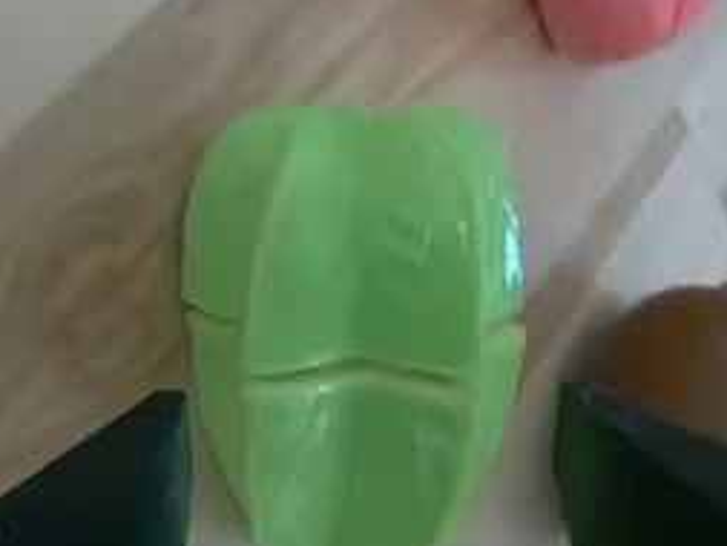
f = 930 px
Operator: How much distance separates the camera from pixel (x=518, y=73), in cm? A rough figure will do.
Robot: 18 centimetres.
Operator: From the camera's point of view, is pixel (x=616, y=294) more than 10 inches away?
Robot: Nope.
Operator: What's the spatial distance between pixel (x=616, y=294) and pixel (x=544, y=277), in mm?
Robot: 24 millimetres.
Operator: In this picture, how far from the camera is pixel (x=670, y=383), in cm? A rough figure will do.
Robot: 17 centimetres.
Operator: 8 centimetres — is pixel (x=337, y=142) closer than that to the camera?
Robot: Nope.
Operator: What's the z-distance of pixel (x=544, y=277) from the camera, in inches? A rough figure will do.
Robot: 8 inches.
